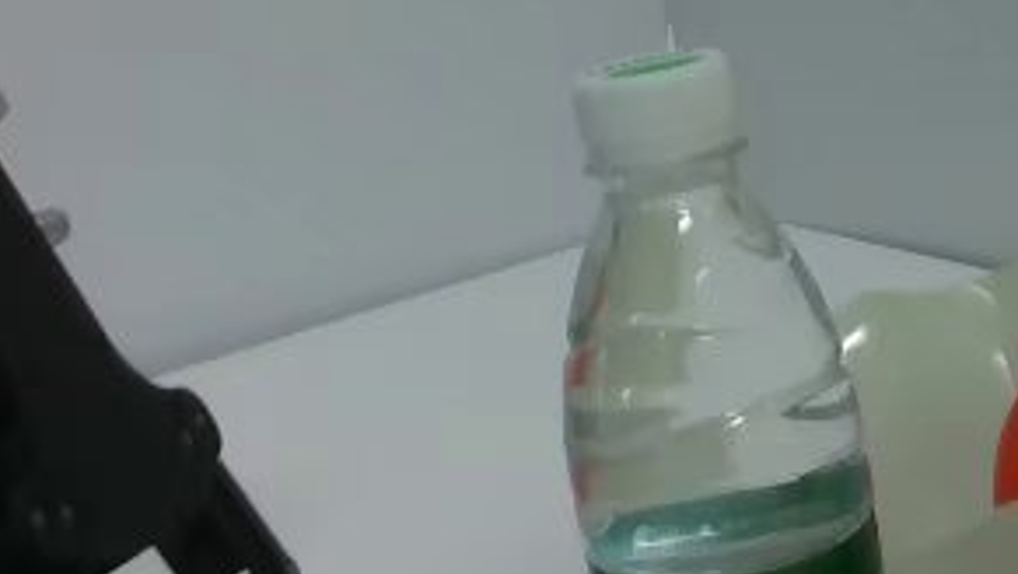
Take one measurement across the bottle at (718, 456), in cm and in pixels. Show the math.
Real size ~ 5.8 cm
Endpoints: (573, 481), (863, 432)
Apparent size = sqrt((863 - 573)**2 + (481 - 432)**2) = 294 px
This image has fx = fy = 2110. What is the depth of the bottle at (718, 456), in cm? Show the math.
Distance = focal length * real size / apparent size = 2110 * 5.8 / 294 = 41.6 cm
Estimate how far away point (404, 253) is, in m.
0.987
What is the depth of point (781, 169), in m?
0.994
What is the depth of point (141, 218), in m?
0.930
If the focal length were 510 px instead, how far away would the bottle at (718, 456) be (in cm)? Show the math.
Distance = focal length * real size / apparent size = 510 * 5.8 / 294 = 10.1 cm
